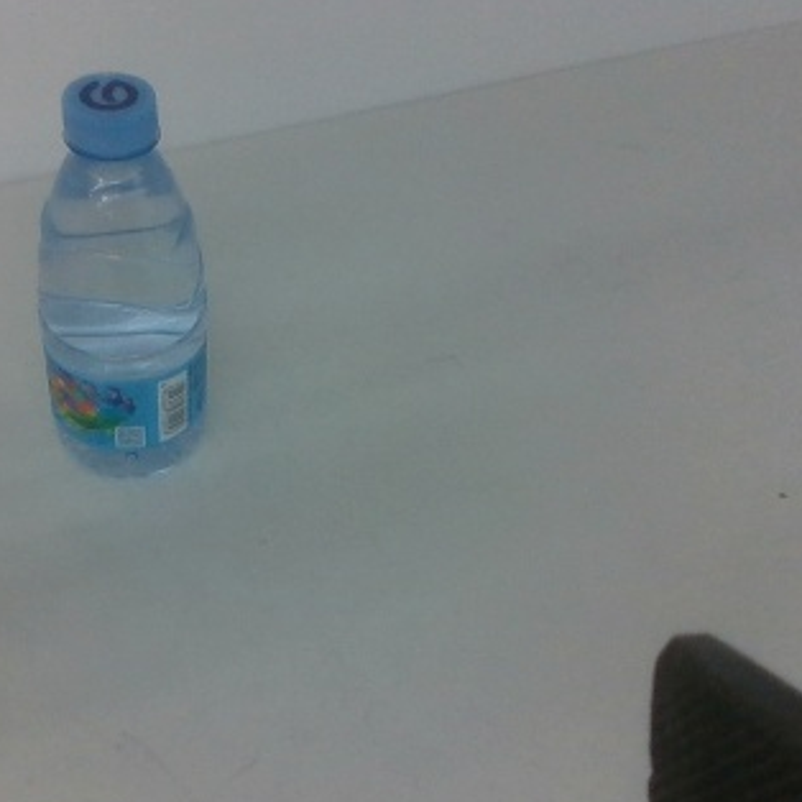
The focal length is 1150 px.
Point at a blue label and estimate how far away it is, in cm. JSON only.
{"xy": [126, 407], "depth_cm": 45.3}
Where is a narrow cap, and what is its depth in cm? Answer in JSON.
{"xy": [108, 98], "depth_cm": 39.6}
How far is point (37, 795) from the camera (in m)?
0.39
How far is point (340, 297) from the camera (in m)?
0.59
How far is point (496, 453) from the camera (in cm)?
51.1
